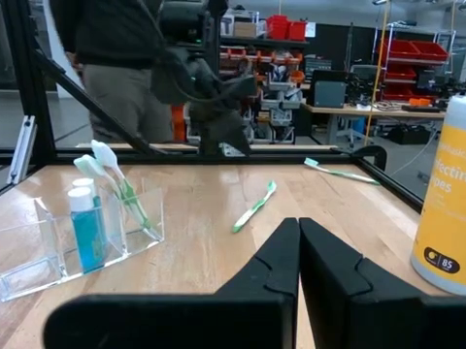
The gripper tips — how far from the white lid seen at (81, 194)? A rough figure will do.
0.30 metres.

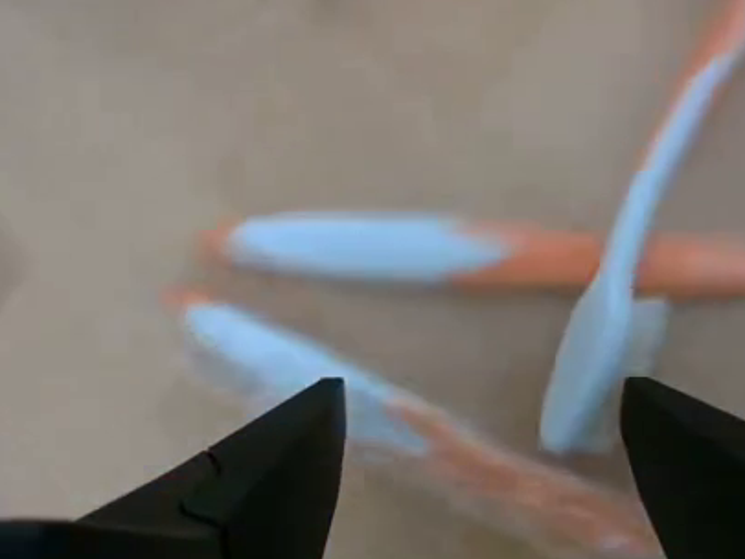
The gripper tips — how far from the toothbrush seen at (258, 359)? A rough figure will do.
0.05 metres.

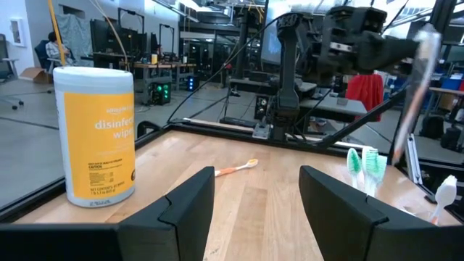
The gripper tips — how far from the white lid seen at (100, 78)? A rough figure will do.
0.30 metres.

